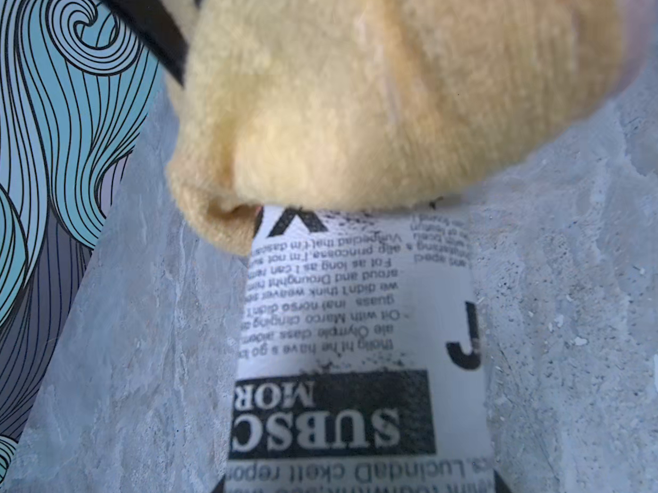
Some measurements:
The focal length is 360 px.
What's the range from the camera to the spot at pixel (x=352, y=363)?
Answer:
0.070 metres.
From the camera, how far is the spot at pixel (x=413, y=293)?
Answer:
0.073 metres.
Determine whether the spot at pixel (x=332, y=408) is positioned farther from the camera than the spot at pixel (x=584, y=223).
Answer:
Nope.
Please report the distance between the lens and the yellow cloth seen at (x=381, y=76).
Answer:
0.059 metres.
